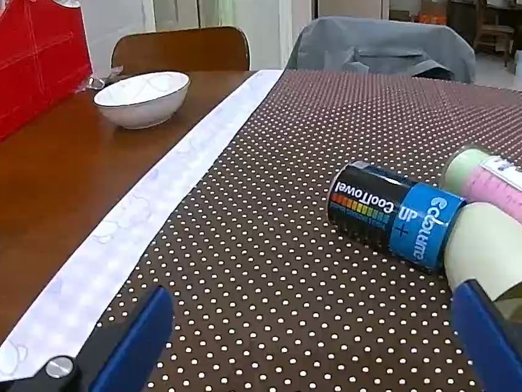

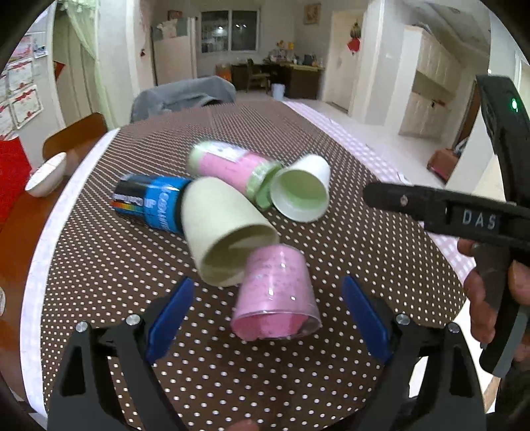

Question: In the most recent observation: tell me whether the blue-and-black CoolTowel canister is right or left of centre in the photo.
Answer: left

